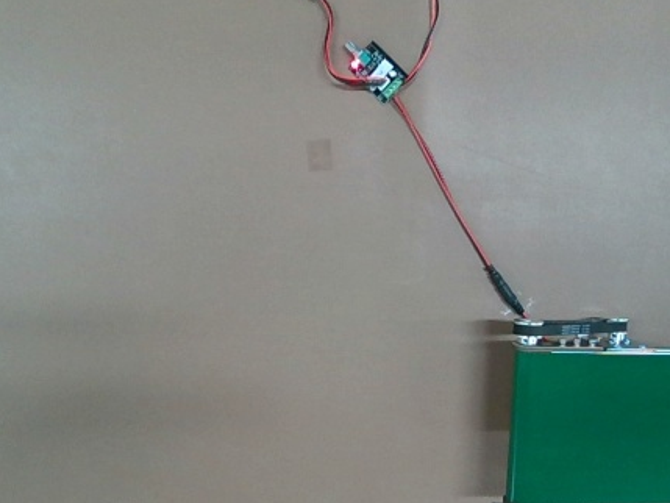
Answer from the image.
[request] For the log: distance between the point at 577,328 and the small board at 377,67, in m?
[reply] 0.312
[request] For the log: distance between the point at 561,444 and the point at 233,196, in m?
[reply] 0.393
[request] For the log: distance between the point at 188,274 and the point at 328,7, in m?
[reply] 0.290
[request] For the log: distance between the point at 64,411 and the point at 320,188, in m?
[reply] 0.340
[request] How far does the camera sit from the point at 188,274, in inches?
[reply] 23.6
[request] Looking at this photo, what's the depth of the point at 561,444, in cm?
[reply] 55.1
